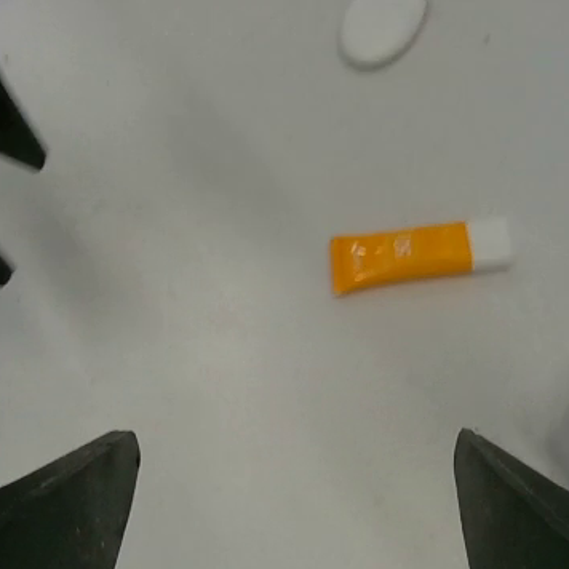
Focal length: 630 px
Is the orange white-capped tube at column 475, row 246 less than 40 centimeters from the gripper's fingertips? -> Yep
